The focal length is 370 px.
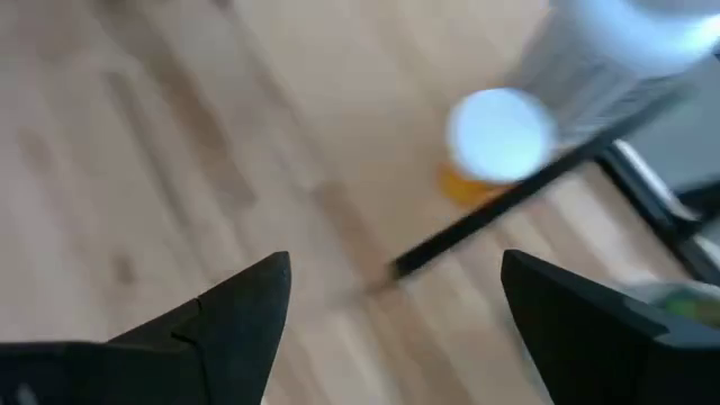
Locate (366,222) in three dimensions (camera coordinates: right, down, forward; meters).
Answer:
(0.000, 0.019, 0.366)

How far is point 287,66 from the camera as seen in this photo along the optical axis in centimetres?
40.4

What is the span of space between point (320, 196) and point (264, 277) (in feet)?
0.948

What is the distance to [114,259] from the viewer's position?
0.358m

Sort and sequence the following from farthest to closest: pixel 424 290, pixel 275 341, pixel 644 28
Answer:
1. pixel 424 290
2. pixel 644 28
3. pixel 275 341

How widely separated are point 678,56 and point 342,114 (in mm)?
295

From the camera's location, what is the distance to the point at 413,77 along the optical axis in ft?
1.315

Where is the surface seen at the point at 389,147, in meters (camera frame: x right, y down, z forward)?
(0.024, -0.058, 0.383)

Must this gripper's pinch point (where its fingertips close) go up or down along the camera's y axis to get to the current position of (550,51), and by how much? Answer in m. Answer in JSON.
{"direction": "up", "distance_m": 0.090}

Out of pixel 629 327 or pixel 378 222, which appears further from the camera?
pixel 378 222

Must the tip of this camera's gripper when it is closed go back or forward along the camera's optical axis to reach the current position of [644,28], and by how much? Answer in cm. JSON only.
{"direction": "forward", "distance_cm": 2.5}

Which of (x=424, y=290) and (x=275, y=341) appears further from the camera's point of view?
(x=424, y=290)

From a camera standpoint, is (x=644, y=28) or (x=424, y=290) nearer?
(x=644, y=28)

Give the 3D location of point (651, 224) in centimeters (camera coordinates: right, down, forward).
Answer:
(28.7, 2.1, 36.2)

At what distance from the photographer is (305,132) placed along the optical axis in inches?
15.25

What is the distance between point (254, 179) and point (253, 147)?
0.035 metres

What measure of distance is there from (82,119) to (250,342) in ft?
1.443

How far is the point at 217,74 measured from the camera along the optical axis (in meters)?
0.402

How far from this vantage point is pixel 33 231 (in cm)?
36.4

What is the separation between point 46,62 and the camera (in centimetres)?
40.5

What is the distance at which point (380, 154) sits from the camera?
38.1 centimetres

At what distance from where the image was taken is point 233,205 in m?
0.370

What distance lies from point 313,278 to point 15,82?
39.9 centimetres

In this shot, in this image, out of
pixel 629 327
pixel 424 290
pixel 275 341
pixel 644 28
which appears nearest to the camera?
pixel 629 327

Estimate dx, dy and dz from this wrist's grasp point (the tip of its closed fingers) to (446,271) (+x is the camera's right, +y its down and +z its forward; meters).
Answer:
(0.067, 0.048, 0.246)

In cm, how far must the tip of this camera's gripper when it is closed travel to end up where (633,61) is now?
12.4

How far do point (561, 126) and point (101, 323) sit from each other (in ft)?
1.382
